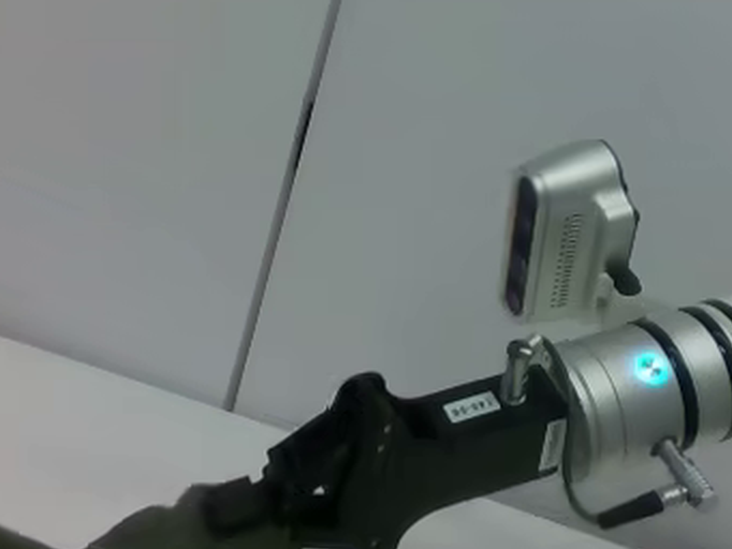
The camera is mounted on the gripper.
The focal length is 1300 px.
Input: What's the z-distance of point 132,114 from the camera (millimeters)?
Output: 849 millimeters.
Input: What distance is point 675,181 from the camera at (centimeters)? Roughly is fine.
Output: 78 centimeters.
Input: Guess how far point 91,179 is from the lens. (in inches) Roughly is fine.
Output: 34 inches.
